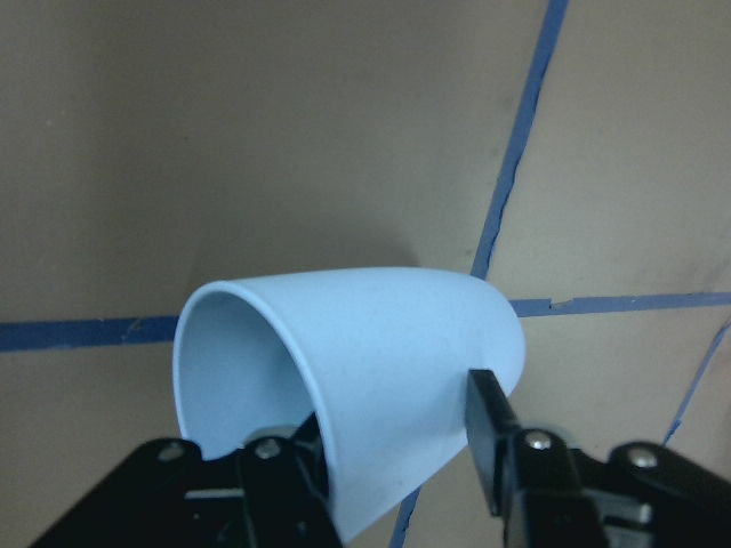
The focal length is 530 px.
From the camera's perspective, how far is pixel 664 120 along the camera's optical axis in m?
0.26

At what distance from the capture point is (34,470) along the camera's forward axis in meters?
0.18

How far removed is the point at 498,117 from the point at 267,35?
0.322ft

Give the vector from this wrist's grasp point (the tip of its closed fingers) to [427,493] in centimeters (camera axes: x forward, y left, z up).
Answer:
(13.4, -1.8, -8.3)

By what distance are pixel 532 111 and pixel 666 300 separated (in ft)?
0.59

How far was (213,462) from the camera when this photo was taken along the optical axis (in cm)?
10.6

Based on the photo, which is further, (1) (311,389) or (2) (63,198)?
(2) (63,198)

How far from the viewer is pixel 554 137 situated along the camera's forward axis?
0.23 m

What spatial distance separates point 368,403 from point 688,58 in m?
0.24

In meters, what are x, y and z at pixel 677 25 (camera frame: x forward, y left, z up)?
(0.241, -0.137, 0.112)

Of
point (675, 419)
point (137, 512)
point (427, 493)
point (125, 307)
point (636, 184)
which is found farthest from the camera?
point (675, 419)

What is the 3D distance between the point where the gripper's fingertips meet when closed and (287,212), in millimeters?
78

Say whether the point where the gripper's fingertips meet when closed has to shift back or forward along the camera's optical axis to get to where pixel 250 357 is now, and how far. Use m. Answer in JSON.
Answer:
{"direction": "forward", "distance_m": 0.023}

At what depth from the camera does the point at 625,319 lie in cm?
31.7

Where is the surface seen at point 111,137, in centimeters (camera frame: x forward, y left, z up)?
(15.3, 7.6, 3.9)

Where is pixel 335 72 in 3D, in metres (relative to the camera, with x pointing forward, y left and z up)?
(0.176, 0.013, 0.066)

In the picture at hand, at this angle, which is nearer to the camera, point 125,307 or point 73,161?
point 73,161

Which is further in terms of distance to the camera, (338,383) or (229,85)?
(229,85)

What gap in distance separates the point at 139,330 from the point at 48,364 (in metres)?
0.03

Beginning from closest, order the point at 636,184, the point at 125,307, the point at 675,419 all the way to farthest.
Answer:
the point at 125,307, the point at 636,184, the point at 675,419

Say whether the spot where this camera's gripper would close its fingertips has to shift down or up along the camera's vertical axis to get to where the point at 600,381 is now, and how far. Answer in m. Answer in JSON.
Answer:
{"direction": "down", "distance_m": 0.029}

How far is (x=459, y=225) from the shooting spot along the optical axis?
0.747 feet

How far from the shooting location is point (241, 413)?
182mm

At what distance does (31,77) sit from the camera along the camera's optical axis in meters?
0.14

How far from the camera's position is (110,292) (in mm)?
170

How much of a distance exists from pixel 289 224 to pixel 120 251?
0.182ft

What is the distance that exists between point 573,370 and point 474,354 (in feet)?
0.57
